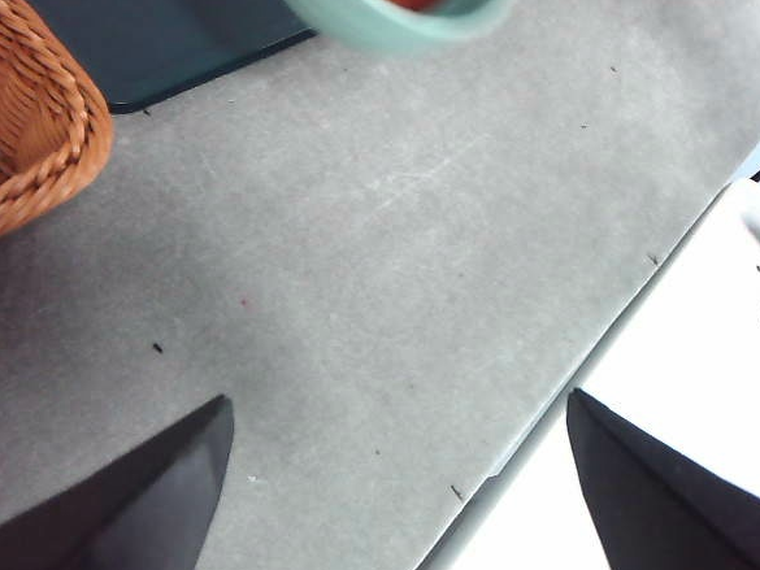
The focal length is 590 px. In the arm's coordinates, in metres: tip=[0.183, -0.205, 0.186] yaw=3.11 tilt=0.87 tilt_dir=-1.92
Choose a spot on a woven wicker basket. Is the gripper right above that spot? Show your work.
Woven wicker basket: pixel (44, 122)
Spot straight below the gripper: (275, 490)
Offset right in the image: about -0.110 m
Offset up in the image: about 0.127 m
Image right, in the arm's axes = (cos(yaw), sin(yaw)) = (cos(3.11), sin(3.11)) = (-1.000, 0.032)
Image up, in the arm's axes = (-sin(yaw), cos(yaw)) = (-0.032, -1.000)
Move = offset right * image right + offset up * image up = -0.110 * (-1.000, 0.032) + 0.127 * (-0.032, -1.000) = (0.106, -0.131) m
Goal = tip + move = (0.183, -0.205) + (0.106, -0.131) = (0.289, -0.336) m
Length of the move = sqrt(0.106^2 + (-0.131)^2) = 0.169 m
Lined up (within 0.02 m)? 0.169 >= 0.02, so no
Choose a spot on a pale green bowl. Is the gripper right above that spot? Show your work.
Pale green bowl: pixel (330, 0)
Spot straight below the gripper: (275, 490)
Offset right in the image: about -0.015 m (measured parallel to the ground, though from here the point appears right of the landing spot)
Offset up in the image: about 0.153 m
Image right, in the arm's axes = (cos(yaw), sin(yaw)) = (cos(3.11), sin(3.11)) = (-1.000, 0.032)
Image up, in the arm's axes = (-sin(yaw), cos(yaw)) = (-0.032, -1.000)
Move = offset right * image right + offset up * image up = -0.015 * (-1.000, 0.032) + 0.153 * (-0.032, -1.000) = (0.010, -0.153) m
Goal = tip + move = (0.183, -0.205) + (0.010, -0.153) = (0.193, -0.358) m
Length of the move = sqrt(0.010^2 + (-0.153)^2) = 0.153 m
Lined up (within 0.02 m)? 0.153 >= 0.02, so no
